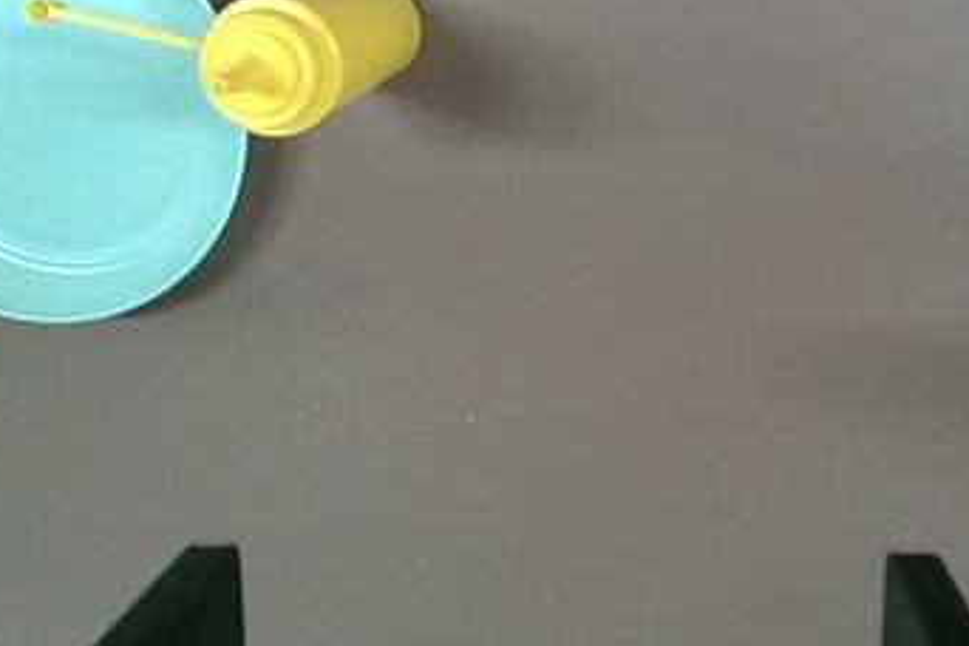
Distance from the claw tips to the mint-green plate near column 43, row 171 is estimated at 17 in.
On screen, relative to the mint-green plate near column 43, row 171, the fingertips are lower.
